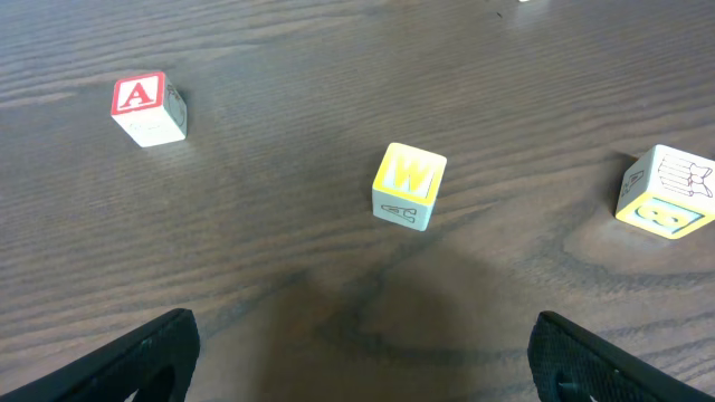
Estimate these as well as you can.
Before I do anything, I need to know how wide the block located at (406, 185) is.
1.2 inches.
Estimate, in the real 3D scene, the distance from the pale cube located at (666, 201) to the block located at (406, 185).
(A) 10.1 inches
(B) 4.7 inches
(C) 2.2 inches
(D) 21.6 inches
(B)
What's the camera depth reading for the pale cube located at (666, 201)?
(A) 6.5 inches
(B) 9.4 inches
(A)
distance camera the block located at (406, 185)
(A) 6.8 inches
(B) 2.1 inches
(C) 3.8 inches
(A)
